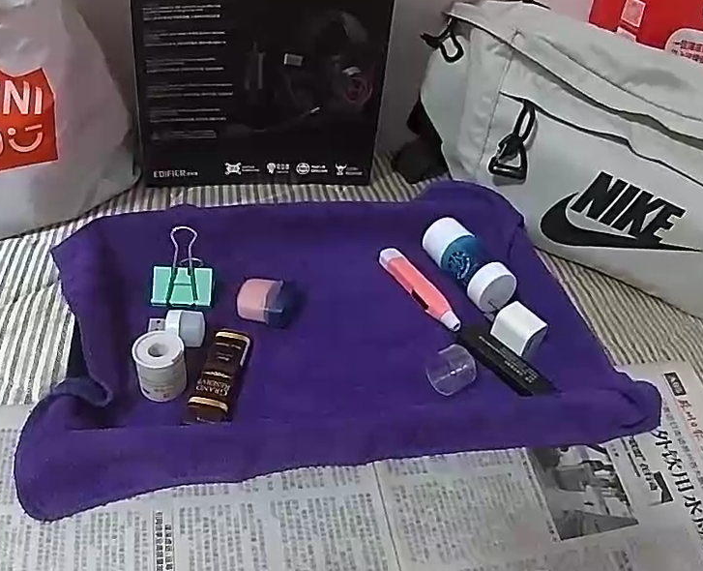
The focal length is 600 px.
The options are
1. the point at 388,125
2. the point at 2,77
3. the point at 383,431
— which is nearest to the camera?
the point at 383,431

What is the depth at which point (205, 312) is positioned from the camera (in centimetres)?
39.4

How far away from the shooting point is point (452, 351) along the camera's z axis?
1.189 feet

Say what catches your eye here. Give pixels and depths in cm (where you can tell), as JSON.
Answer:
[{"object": "grey Nike bag", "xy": [623, 163], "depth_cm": 45.1}, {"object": "black headset box", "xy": [260, 61], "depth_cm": 46.6}, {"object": "red paper bag", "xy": [690, 27], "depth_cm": 48.9}, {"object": "clear cap", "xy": [451, 373]}, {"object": "white charger", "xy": [518, 329], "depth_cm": 38.6}, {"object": "pink highlighter", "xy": [417, 285], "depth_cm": 42.8}]

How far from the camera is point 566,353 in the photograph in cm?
39.3

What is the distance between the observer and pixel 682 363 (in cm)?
41.6

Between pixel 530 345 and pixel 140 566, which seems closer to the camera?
pixel 140 566

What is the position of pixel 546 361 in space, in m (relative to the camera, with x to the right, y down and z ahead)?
(0.137, 0.048, 0.398)

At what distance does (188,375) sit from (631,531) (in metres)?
0.287

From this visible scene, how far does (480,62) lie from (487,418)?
30.0 centimetres

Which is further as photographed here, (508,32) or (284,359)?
(508,32)

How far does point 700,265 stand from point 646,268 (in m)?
0.052

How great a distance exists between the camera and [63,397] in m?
0.281

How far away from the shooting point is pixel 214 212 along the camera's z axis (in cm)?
43.7

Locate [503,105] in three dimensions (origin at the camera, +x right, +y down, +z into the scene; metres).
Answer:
(0.127, -0.151, 0.468)

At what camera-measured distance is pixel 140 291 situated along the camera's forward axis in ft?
1.320

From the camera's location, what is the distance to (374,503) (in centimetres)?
30.2

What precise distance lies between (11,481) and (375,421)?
0.670 feet
